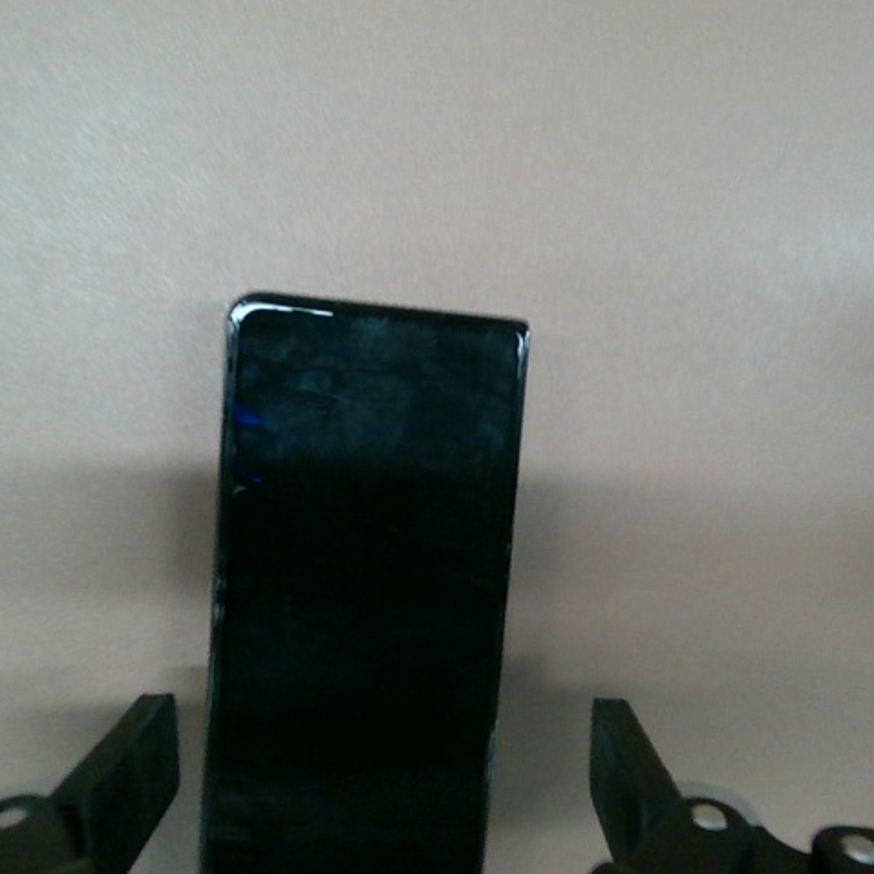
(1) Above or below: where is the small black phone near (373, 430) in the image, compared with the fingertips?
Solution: above
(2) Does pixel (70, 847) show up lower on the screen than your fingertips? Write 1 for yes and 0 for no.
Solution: 1
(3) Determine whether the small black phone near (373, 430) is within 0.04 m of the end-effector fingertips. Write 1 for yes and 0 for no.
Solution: 0
